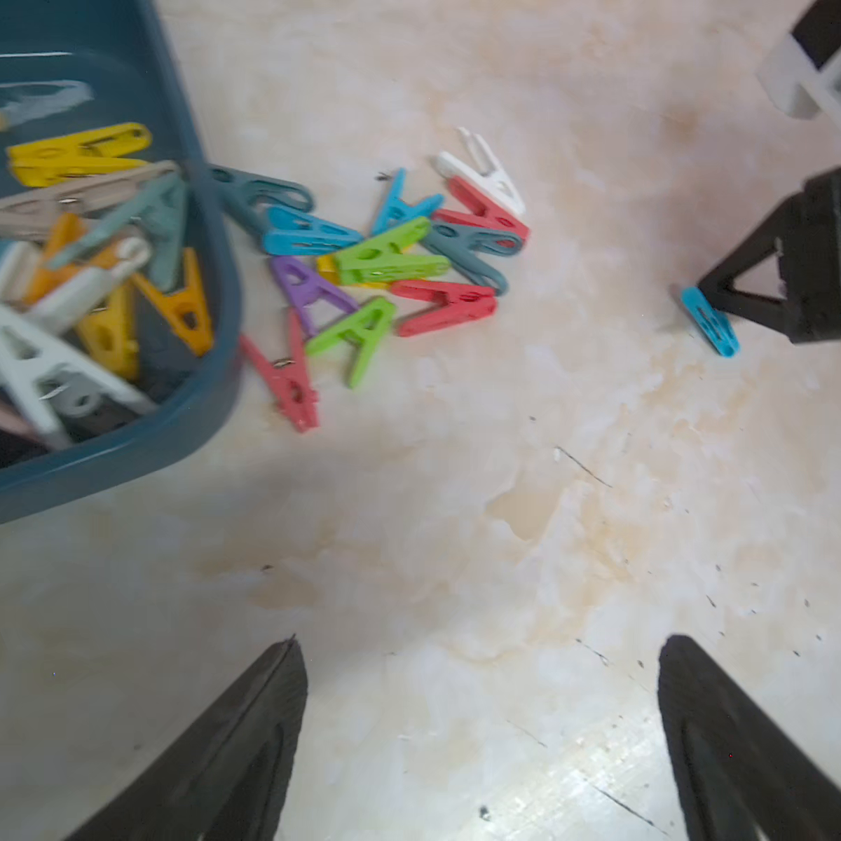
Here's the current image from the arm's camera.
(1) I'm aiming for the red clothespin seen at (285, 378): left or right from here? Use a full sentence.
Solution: To reach the red clothespin seen at (285, 378), the hand has to go left.
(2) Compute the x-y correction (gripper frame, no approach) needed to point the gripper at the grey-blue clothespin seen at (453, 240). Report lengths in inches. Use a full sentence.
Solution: In the end effector's frame, pointing the fingers straight at the grey-blue clothespin seen at (453, 240) calls for a shift of 0.4 in left and 1.9 in up.
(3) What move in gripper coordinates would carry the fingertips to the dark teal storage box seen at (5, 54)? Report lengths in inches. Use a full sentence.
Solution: Measured from the fingertips in the gripper's frame, the dark teal storage box seen at (5, 54) lies 9.2 in left, 5.1 in up and 8.7 in forward.
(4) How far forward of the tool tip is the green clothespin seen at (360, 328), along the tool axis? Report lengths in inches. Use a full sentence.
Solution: Looking down the gripper's axis, the fingertips are behind the green clothespin seen at (360, 328) by 6.3 in.
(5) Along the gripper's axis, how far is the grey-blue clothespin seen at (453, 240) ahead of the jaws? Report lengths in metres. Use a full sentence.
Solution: The approach-axis offset between the TCP and the grey-blue clothespin seen at (453, 240) is 0.206 m.
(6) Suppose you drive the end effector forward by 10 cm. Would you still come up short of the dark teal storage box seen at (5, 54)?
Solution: yes
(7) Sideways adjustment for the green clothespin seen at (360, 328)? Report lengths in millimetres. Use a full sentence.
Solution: Centering the tool tip on the green clothespin seen at (360, 328) calls for a sideways translation of 55 mm left.
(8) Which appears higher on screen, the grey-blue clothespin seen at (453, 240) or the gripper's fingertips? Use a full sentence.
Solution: In the photo, the grey-blue clothespin seen at (453, 240) appears higher than the gripper's fingertips.
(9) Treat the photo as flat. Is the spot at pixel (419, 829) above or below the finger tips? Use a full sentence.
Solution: In the photo, the spot at pixel (419, 829) is below the finger tips.
